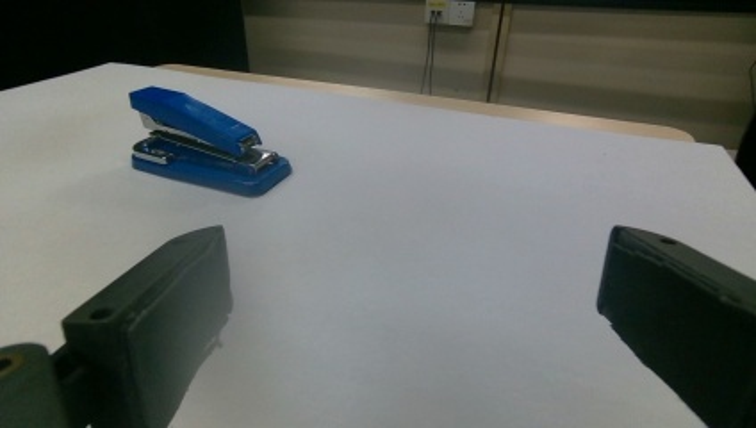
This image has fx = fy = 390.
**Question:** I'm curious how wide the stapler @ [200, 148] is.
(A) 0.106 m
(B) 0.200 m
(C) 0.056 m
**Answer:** C

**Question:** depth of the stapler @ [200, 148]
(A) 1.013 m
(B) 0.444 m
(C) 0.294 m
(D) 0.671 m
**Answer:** C

